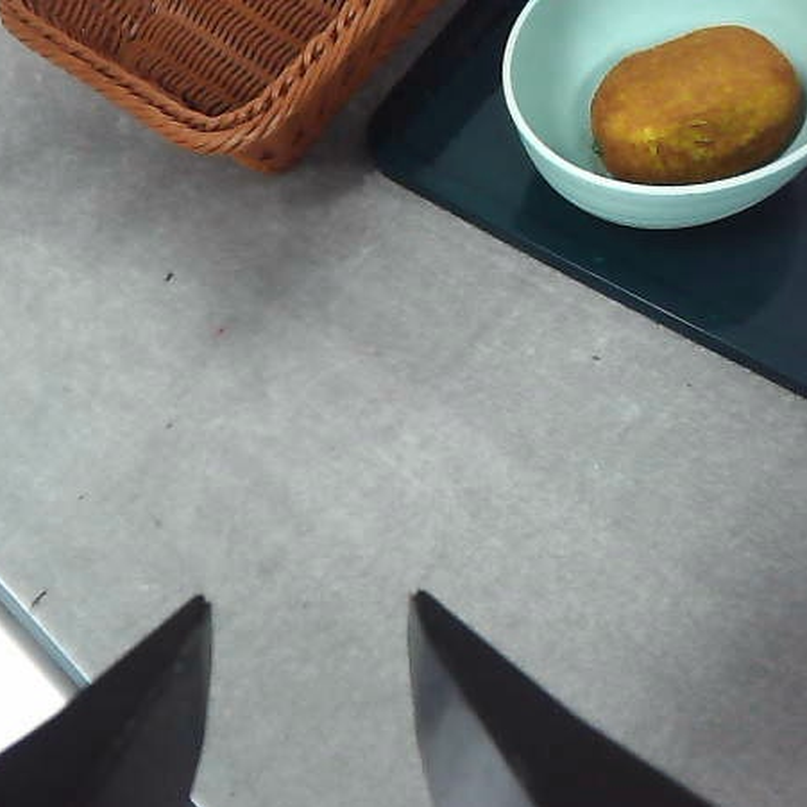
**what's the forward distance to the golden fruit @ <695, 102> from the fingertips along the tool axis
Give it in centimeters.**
20.3cm

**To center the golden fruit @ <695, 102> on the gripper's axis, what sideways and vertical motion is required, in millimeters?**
right by 136mm / up by 75mm

